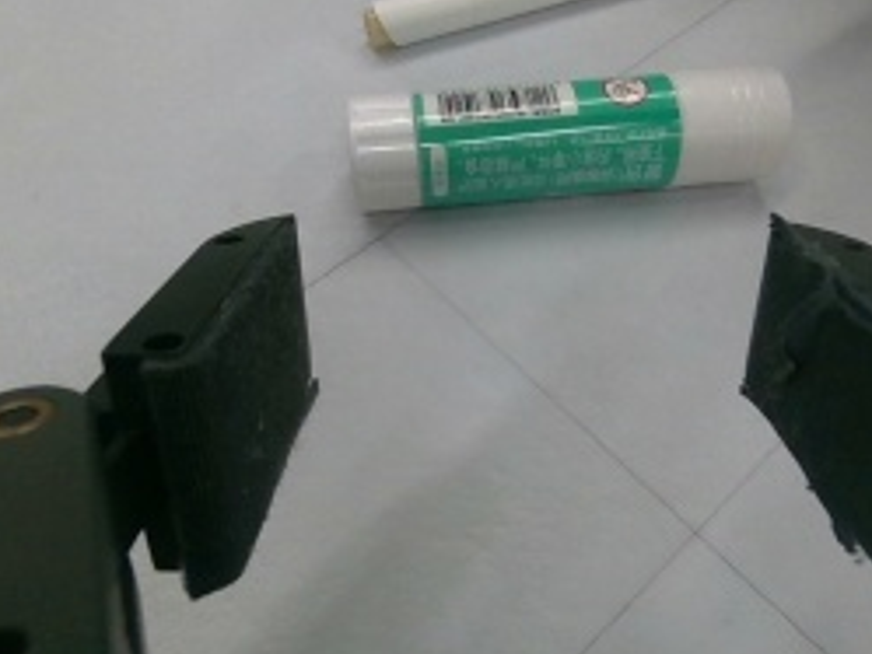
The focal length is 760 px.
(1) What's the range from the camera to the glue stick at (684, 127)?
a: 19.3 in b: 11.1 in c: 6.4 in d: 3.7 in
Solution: c
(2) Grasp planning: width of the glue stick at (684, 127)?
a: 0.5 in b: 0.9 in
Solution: b
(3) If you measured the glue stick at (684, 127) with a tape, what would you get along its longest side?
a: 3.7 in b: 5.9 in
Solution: a
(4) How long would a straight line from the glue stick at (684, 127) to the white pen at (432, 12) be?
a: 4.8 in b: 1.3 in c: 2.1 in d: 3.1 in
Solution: d
